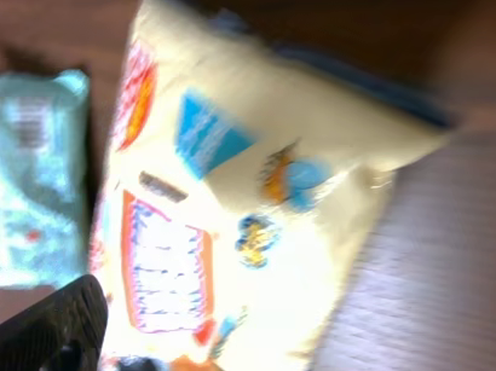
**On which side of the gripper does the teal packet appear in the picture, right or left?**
Left

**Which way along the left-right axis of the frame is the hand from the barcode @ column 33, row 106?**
Right

